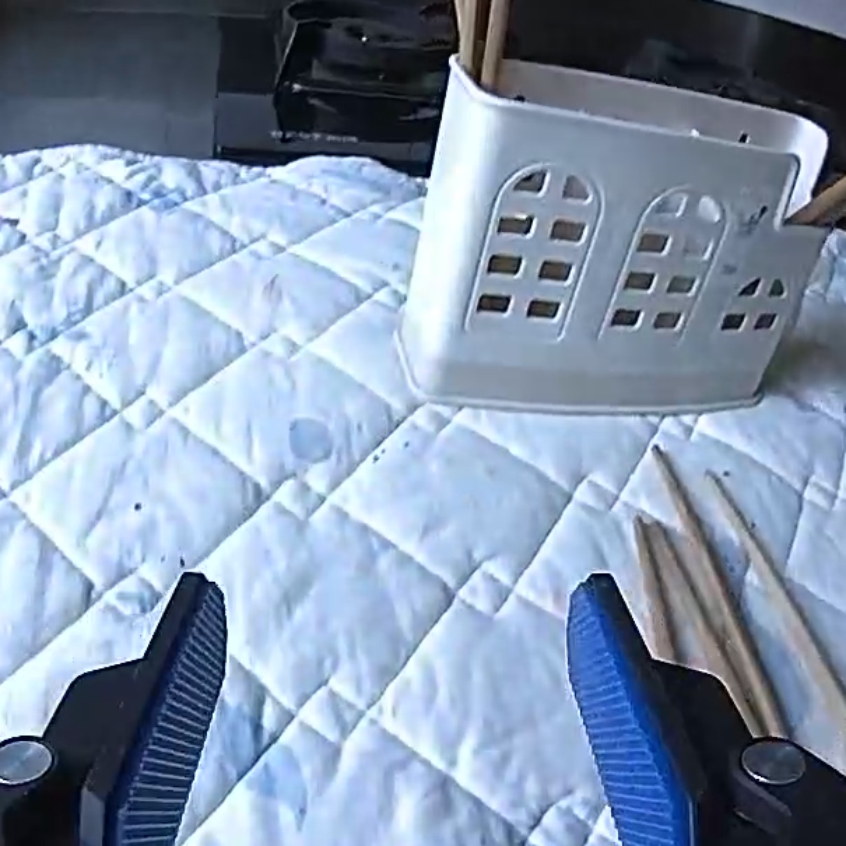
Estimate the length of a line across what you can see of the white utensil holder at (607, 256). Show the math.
Real span ≈ 15.7 cm
Edges: (588, 410), (649, 83)
Span in pixels = √((649 - 588)² + (410 - 83)²) = 333 px
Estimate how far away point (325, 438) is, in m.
0.35
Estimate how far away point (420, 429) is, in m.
0.37
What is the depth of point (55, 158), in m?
0.53
